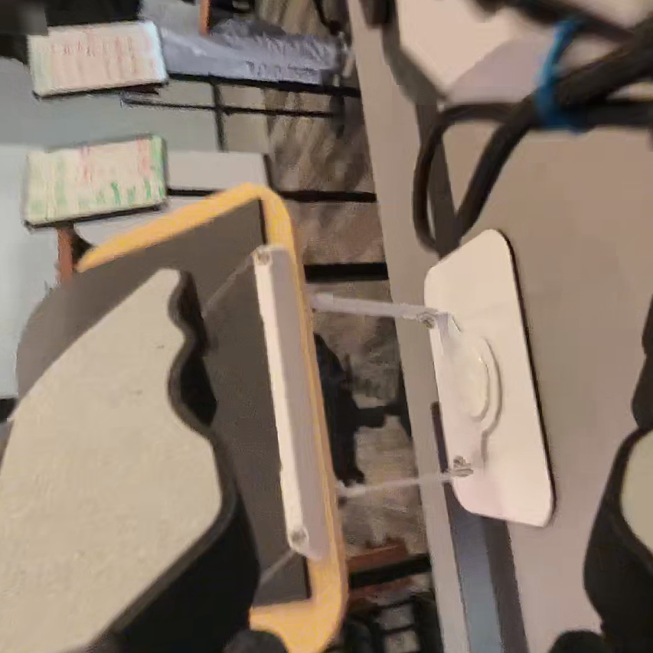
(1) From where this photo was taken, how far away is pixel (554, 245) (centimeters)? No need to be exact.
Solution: 40 cm
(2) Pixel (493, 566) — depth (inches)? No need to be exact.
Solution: 21 in
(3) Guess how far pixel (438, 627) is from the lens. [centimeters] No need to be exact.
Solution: 237 cm
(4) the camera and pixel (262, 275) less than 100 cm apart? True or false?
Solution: true
